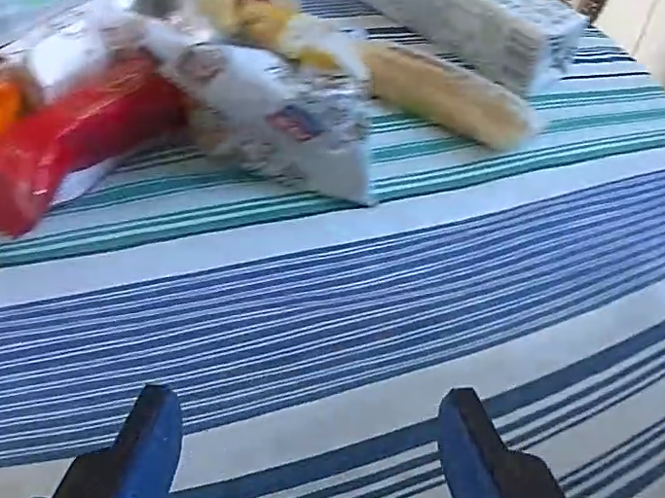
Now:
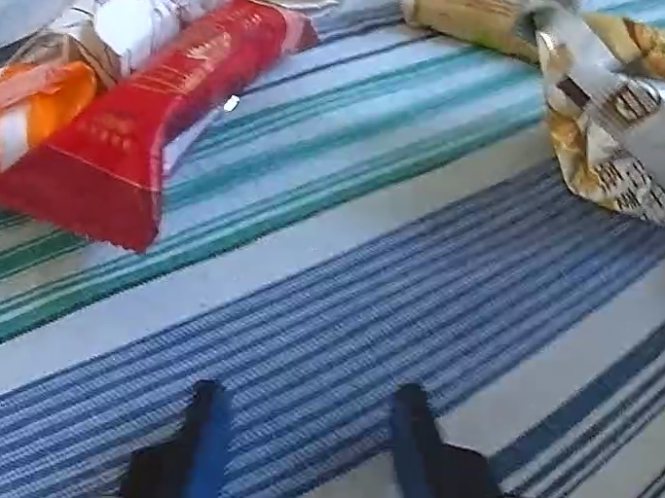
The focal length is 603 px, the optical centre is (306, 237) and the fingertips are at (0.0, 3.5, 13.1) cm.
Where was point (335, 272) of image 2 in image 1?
[177, 287]
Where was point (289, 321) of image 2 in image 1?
[128, 317]
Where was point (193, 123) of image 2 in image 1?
[93, 150]
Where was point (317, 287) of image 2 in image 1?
[158, 297]
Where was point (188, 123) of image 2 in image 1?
[87, 150]
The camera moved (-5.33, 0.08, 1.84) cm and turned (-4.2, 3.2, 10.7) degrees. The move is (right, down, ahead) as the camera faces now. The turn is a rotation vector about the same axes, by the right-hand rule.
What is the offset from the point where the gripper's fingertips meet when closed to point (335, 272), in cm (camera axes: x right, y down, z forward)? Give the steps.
Same point in image 1: (177, 287)
Lens distortion: small
Without the rotation = (177, 287) rotated by (4.2, -3.2, -10.7) degrees = (150, 270)
Shift in x = 150 − 335 = -185 px
Pixels from centre = 150 − 306 = -156 px
Depth = (focal length × move right − pixels from centre × move ahead) ÷ shift = (603 × (-5.33) − (-156) × 1.84) ÷ (-185) = (-3213.99 − (-287.04)) ÷ (-185) = -2926.95 ÷ (-185) = 15.8 cm
Right of the camera = (x − centre x) × depth ÷ focal length = (335 − 306) × 15.8 ÷ 603 = 0.8 cm
Down from the camera = (y − centre y) × depth ÷ focal length = (272 − 237) × 15.8 ÷ 603 = 0.9 cm
Offset = (right, down, depth) − fingertips = (0.8, 0.9, 15.8) − (0.0, 3.5, 13.1) = (0.8, -2.6, 2.7) cm
Between the fingers? no
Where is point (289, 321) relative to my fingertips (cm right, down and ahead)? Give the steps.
Same point in image 1: (128, 317)
Lens distortion: small
Without the rotation = (128, 317) rotated by (4.2, -3.2, -10.7) degrees = (107, 309)
Shift in x = 107 − 289 = -182 px
Pixels from centre = 107 − 306 = -199 px
Depth = (focal length × move right − pixels from centre × move ahead) ÷ shift = (603 × (-5.33) − (-199) × 1.84) ÷ (-182) = (-3213.99 − (-366.16)) ÷ (-182) = -2847.83 ÷ (-182) = 15.6 cm
Right of the camera = (x − centre x) × depth ÷ focal length = (289 − 306) × 15.6 ÷ 603 = -0.4 cm
Down from the camera = (y − centre y) × depth ÷ focal length = (321 − 237) × 15.6 ÷ 603 = 2.2 cm
Offset = (right, down, depth) − fingertips = (-0.4, 2.2, 15.6) − (0.0, 3.5, 13.1) = (-0.4, -1.3, 2.5) cm
Between the fingers? no
